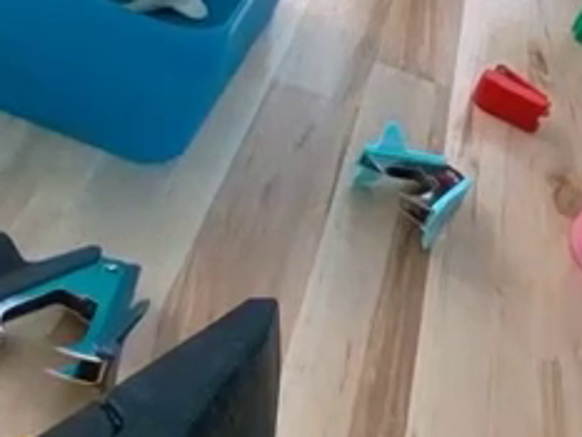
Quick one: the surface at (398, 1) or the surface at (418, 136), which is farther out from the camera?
the surface at (398, 1)

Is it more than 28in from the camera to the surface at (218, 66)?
no

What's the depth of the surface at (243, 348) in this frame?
3.6in

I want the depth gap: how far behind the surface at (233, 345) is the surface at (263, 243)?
8.6in

